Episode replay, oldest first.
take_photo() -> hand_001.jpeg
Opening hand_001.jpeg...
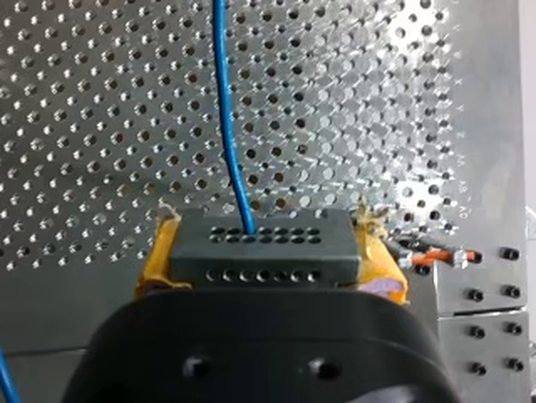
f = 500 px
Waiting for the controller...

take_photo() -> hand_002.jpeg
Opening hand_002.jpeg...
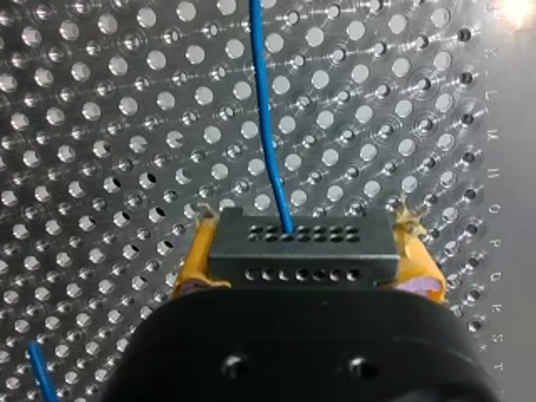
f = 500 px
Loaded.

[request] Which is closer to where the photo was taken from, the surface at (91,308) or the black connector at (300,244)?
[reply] The black connector at (300,244)
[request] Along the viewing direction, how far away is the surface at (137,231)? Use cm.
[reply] 29.1 centimeters
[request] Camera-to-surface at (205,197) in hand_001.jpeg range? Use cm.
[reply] 38.9 centimeters
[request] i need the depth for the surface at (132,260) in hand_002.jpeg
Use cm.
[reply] 29.7 centimeters
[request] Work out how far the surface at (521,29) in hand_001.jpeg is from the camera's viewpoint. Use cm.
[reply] 39.8 centimeters
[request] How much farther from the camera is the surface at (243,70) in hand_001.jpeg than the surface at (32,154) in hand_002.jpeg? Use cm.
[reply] 10.0 centimeters
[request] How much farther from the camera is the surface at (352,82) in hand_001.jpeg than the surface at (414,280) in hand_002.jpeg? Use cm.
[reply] 27.1 centimeters
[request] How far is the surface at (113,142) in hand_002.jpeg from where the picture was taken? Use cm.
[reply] 27.6 centimeters
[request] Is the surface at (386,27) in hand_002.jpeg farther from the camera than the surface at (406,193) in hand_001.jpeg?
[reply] No
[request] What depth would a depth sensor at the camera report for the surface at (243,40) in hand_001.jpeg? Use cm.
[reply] 38.1 centimeters
